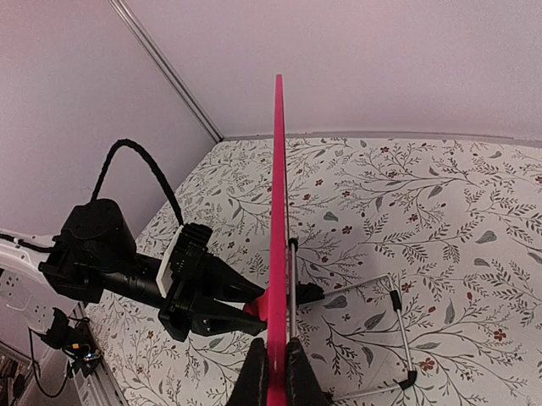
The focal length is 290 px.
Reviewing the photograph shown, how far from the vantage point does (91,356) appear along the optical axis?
0.51 metres

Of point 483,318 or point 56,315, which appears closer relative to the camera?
point 483,318

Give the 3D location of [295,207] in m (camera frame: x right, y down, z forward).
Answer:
(0.044, 0.011, 0.544)

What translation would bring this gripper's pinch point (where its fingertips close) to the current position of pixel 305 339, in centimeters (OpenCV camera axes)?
(4.2, 13.1, 26.0)

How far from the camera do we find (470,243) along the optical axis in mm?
318

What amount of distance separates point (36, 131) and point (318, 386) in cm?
88.0

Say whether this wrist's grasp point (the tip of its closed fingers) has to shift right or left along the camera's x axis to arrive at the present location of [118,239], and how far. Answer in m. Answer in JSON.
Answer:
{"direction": "left", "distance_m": 0.150}

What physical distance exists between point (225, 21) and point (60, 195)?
2.116ft

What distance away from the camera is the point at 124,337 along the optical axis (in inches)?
20.74

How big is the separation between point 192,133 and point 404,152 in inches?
28.09

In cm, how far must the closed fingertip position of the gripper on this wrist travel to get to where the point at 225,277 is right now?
20.1

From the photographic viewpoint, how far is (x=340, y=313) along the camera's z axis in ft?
1.17

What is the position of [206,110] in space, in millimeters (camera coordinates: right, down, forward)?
(-224, -309, 924)

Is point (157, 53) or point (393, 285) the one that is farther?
point (157, 53)

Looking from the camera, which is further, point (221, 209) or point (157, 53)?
point (157, 53)

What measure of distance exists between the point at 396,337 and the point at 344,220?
0.21 m

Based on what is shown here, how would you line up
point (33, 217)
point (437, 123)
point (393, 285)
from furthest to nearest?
point (33, 217), point (437, 123), point (393, 285)

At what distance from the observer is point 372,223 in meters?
0.43

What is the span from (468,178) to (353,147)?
0.25 meters

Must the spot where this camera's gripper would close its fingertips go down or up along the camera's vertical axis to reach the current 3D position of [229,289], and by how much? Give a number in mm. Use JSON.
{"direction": "down", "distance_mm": 40}

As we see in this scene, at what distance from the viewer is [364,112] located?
56.9cm

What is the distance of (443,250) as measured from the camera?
335 mm

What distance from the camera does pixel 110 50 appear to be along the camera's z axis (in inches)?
27.58

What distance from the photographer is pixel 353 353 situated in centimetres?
30.9

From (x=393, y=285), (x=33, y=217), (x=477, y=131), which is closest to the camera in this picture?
(x=393, y=285)

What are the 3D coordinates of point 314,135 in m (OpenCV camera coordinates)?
(0.102, -0.161, 0.687)

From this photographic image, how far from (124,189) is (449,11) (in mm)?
914
